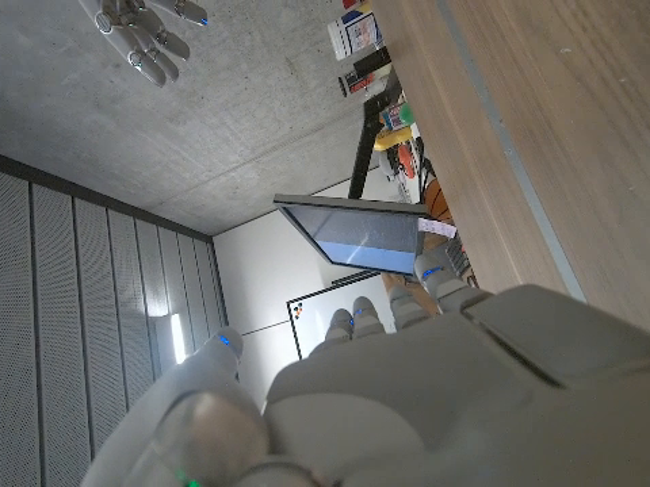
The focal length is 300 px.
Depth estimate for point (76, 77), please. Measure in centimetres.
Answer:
103.1 cm
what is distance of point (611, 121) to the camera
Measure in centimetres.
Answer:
18.1 cm
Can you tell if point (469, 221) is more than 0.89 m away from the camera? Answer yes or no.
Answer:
no
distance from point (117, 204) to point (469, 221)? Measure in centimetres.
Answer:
196.6 cm
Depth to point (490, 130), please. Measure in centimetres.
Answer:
31.5 cm
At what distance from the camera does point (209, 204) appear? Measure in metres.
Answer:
2.162 m
